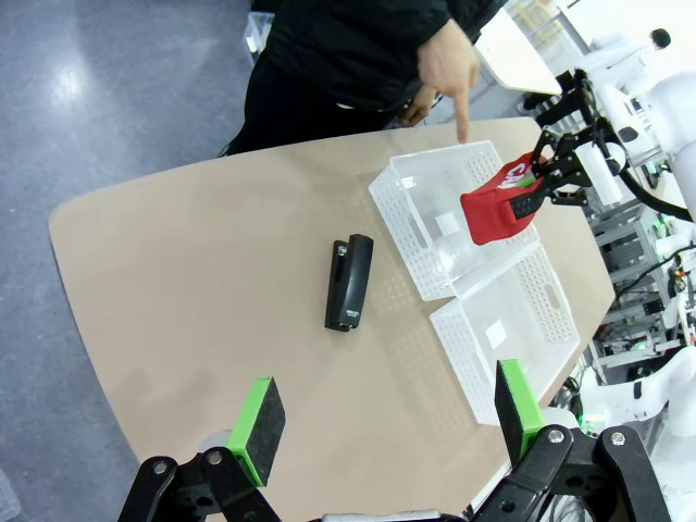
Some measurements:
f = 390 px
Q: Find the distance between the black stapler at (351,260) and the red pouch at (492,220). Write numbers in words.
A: Nineteen centimetres.
